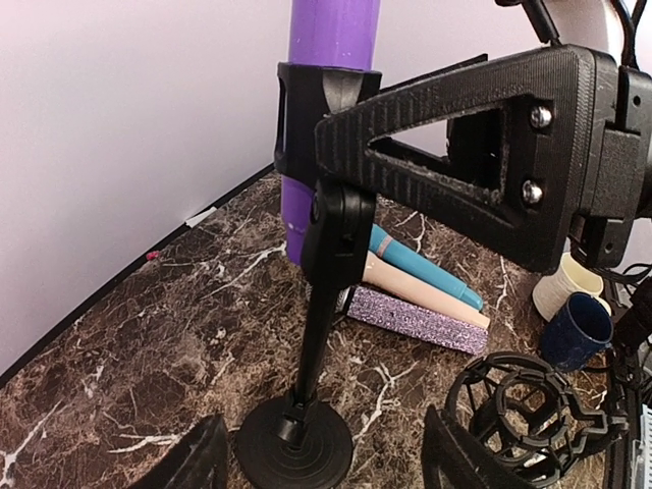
Printing this photo line by line beginning at the top, would the purple microphone at (333, 31) start printing earlier than the cream microphone at (390, 279)? Format: JSON
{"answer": "yes"}
If the picture were mirrored top-to-bottom, would the purple microphone at (333, 31) then sit nearer the bottom edge than the cream microphone at (390, 279)? Format: JSON
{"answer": "yes"}
